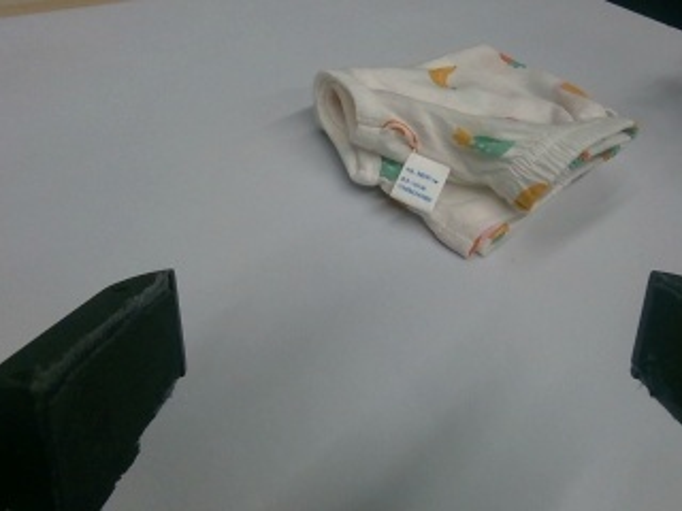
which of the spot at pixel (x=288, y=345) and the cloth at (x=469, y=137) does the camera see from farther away The farther one is the cloth at (x=469, y=137).
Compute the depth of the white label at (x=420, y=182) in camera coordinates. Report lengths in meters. 0.213 m or so.
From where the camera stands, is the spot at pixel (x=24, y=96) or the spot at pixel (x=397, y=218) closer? That's the spot at pixel (x=397, y=218).
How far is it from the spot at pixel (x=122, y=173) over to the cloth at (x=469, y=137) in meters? Looks like 0.162 m.
